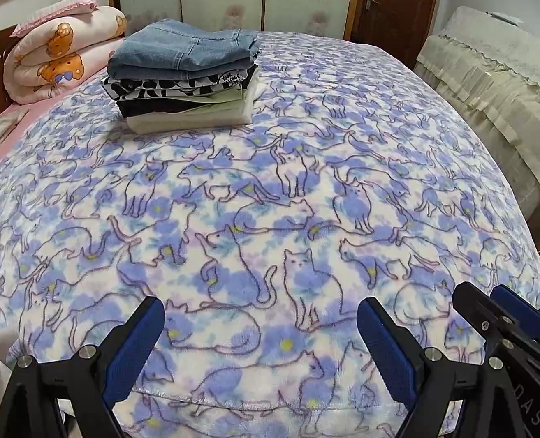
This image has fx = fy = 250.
Tell me if the spot at x=327, y=222 is farther away than the spot at x=451, y=130. Format: JSON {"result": false}
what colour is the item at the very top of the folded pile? it's blue, like denim.
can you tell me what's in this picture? a stack of folded fabric items sits on a bed-like surface covered in a cat-patterned sheet, with rolled-up bedding in the corner and dark gripper fingers in the foreground.
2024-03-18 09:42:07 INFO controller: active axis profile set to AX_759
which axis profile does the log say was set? the log says it was set to AX_759.
Relative to the spot at x=165, y=340, how far back does the spot at x=421, y=95 sit in centimeters? Format: JSON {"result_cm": 49}
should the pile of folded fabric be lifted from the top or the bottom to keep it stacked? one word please bottom
So how far away from us is the black-and-white patterned garment at x=176, y=86 in this picture in centimeters? Format: JSON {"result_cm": 40}
